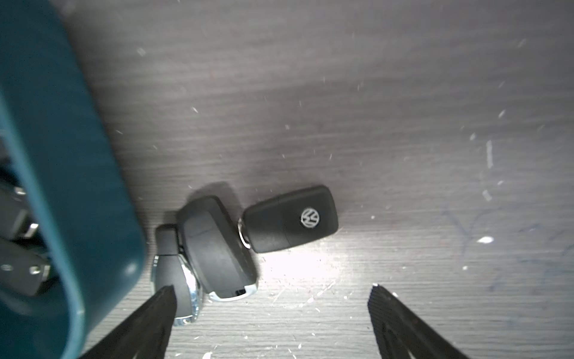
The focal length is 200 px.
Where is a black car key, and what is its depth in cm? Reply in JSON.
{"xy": [291, 220], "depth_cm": 13.3}
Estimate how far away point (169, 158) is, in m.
0.149
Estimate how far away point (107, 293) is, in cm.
11.0
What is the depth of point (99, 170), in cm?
12.9
